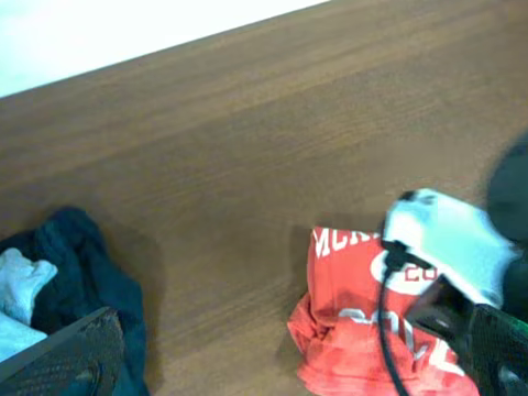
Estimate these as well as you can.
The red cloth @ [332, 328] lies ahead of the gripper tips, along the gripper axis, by 0.211 m.
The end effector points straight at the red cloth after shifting 0.037 m to the right and 0.220 m down.
